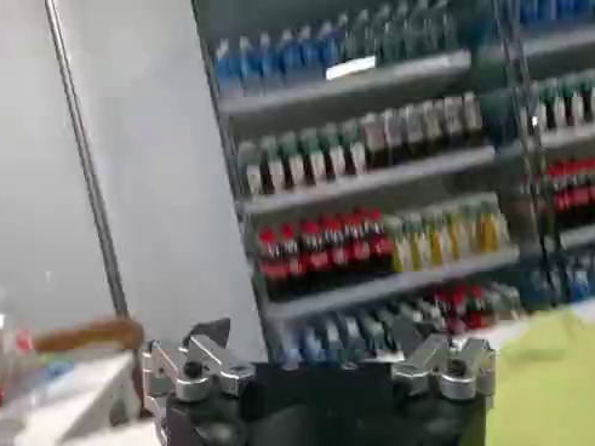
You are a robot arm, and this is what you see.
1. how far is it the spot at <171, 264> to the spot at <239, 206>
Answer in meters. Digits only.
0.78
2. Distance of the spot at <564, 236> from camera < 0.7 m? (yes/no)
no
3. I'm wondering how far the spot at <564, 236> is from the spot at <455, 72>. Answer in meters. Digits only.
0.69
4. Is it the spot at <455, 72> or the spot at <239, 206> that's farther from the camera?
spot at <455, 72>
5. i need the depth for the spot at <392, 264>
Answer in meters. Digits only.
1.39
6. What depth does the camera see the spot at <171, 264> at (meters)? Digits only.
1.81
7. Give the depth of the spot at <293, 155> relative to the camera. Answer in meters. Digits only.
1.33
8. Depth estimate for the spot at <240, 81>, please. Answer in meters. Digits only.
1.34
